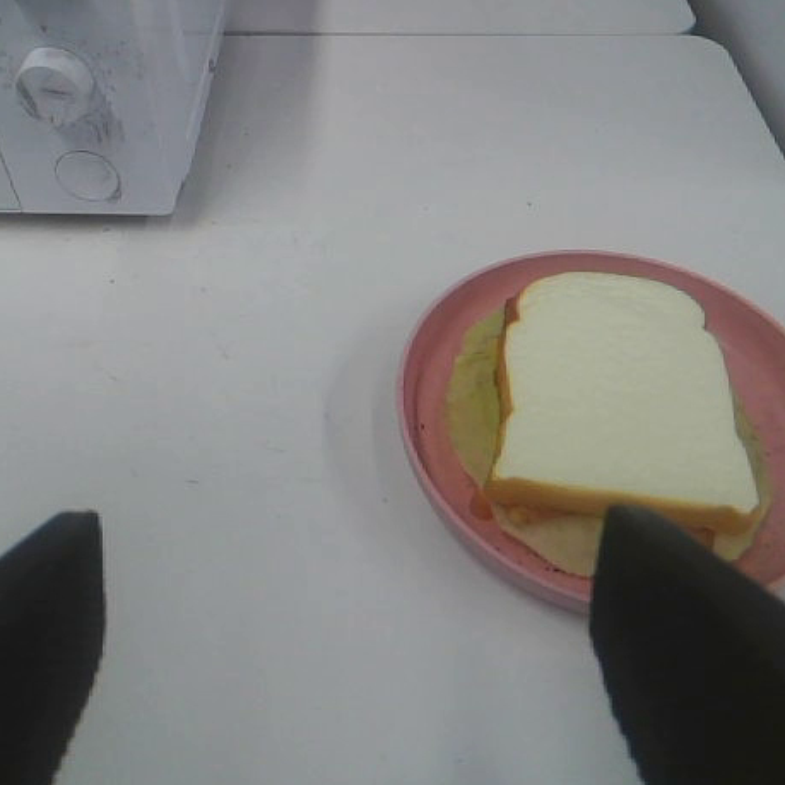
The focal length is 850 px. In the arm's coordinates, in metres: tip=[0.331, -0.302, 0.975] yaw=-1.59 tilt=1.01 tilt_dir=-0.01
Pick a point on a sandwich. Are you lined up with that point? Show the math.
Sandwich: pixel (625, 390)
Spot straight below the gripper: below the image
Error right in the image ≈ 0.127 m
Error up in the image ≈ 0.167 m
Image right, in the arm's axes = (cos(yaw), sin(yaw)) = (cos(-1.59), sin(-1.59)) = (-0.019, -1.000)
Image up, in the arm's axes = (-sin(yaw), cos(yaw)) = (1.000, -0.019)
Move = error right × image right + error up × image up = 0.127 × (-0.019, -1.000) + 0.167 × (1.000, -0.019) = (0.165, -0.130) m
New position = tip + move = (0.331, -0.302) + (0.165, -0.130) = (0.496, -0.432) m
Length of the move = √(0.165² + (-0.130)²) = 0.210 m
Lined up (within 0.02 m)? 0.210 ≥ 0.02, so no
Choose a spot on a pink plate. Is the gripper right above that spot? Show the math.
Pink plate: pixel (435, 450)
Spot straight below the gripper: below the image
Error right in the image ≈ 0.044 m
Error up in the image ≈ 0.159 m
Image right, in the arm's axes = (cos(yaw), sin(yaw)) = (cos(-1.59), sin(-1.59)) = (-0.019, -1.000)
Image up, in the arm's axes = (-sin(yaw), cos(yaw)) = (1.000, -0.019)
Move = error right × image right + error up × image up = 0.044 × (-0.019, -1.000) + 0.159 × (1.000, -0.019) = (0.158, -0.047) m
New position = tip + move = (0.331, -0.302) + (0.158, -0.047) = (0.489, -0.349) m
Length of the move = √(0.158² + (-0.047)²) = 0.165 m
Lined up (within 0.02 m)? 0.165 ≥ 0.02, so no
